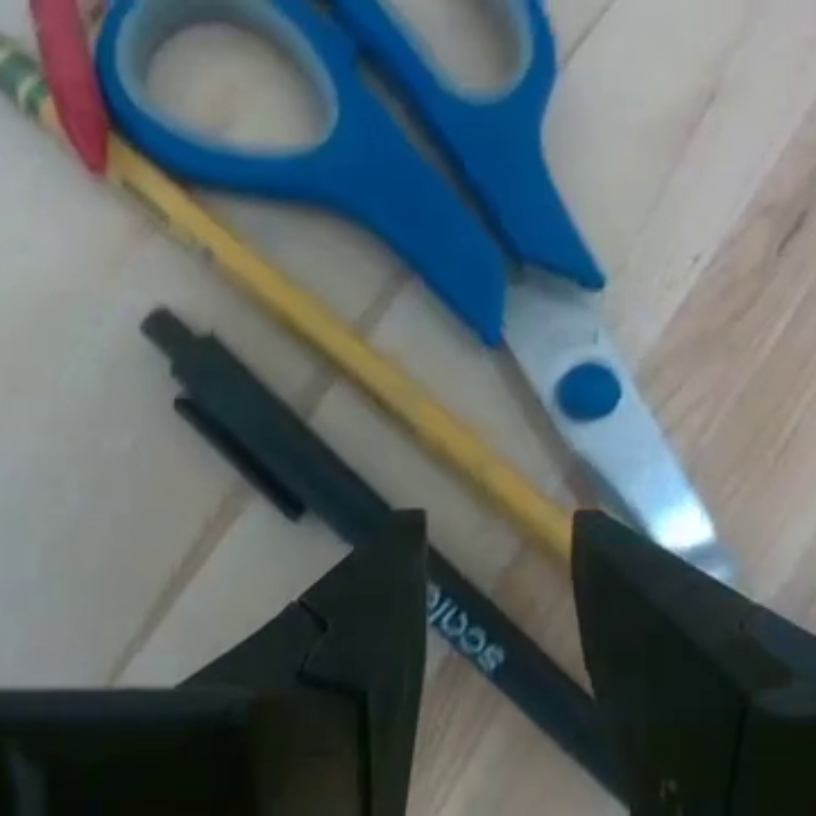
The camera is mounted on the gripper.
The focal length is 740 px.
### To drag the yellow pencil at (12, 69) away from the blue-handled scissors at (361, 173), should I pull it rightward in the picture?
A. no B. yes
A

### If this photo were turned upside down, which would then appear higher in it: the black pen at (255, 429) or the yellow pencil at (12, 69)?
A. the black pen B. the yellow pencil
A

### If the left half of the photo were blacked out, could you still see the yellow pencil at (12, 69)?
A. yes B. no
B

